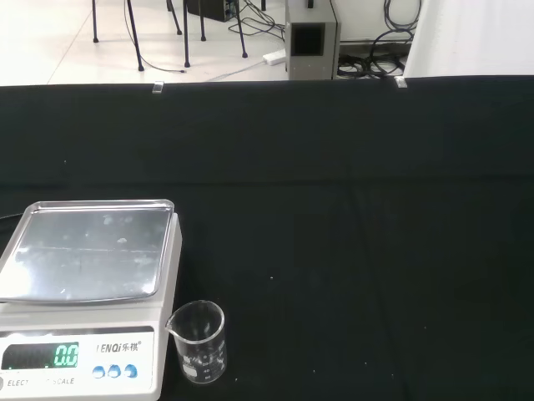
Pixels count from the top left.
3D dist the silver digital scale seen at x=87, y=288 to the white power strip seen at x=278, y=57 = 2192 millimetres.
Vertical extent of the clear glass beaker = 73 millimetres.
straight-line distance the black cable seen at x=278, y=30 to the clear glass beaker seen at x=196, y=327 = 2555 millimetres.
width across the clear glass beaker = 49 millimetres.
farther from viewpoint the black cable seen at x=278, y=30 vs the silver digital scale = The black cable.
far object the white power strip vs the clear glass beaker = The white power strip.
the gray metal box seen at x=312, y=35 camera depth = 2120 millimetres.
